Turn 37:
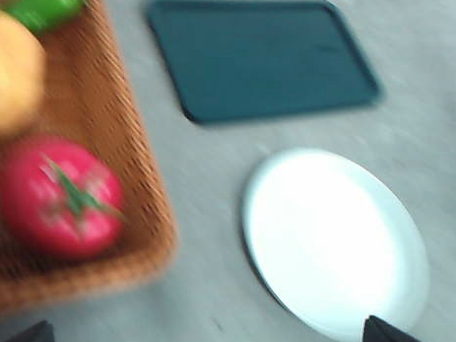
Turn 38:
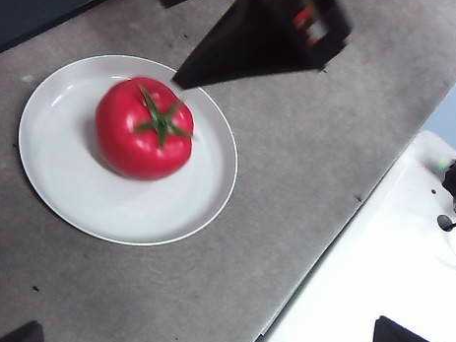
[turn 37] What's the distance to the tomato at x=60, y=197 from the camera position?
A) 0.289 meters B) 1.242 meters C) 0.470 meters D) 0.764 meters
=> A) 0.289 meters
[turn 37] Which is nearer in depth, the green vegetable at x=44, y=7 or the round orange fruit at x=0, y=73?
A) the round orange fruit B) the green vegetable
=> A) the round orange fruit
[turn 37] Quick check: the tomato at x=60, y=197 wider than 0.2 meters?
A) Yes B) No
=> B) No
